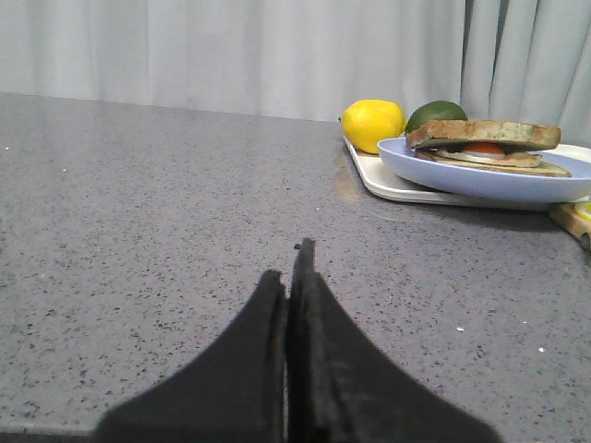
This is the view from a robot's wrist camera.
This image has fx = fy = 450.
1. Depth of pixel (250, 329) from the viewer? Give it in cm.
about 8.9 cm
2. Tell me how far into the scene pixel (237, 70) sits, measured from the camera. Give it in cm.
about 74.2 cm
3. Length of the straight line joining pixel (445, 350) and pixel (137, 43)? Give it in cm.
about 66.3 cm
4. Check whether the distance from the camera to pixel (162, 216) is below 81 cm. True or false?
true
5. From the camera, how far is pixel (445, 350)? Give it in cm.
about 24.7 cm
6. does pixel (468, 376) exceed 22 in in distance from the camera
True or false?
false
